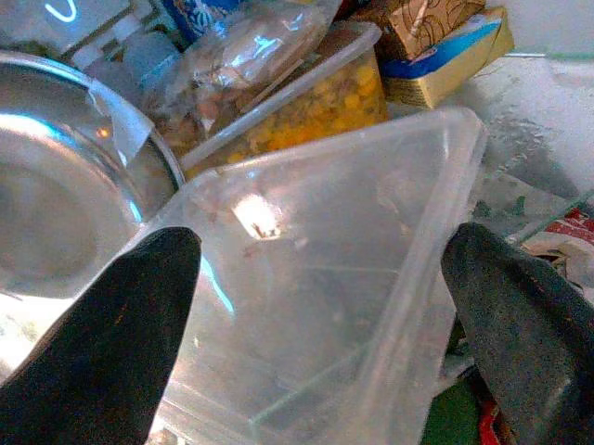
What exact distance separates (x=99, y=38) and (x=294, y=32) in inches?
7.57

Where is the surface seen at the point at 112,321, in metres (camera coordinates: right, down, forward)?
(-0.029, 0.017, 0.061)

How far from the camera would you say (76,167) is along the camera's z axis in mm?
197

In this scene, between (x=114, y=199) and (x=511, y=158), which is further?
(x=511, y=158)

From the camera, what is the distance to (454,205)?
0.103 m

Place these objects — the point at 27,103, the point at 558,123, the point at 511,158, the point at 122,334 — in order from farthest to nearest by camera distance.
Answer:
1. the point at 511,158
2. the point at 558,123
3. the point at 27,103
4. the point at 122,334

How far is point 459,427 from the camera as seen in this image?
25.9 cm

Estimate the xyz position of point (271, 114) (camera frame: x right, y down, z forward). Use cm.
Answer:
(-1.4, -6.2, 22.6)

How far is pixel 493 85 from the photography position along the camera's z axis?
0.252 metres

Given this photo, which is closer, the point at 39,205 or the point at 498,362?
the point at 498,362

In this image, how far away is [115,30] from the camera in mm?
301

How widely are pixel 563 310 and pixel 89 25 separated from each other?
1.295 feet

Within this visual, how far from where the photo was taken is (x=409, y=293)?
0.095 meters

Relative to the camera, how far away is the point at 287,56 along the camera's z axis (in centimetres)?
21.4

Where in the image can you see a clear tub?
(353, 278)

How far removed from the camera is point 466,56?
227 millimetres

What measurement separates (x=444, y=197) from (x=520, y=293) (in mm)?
43

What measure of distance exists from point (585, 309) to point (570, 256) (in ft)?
0.595
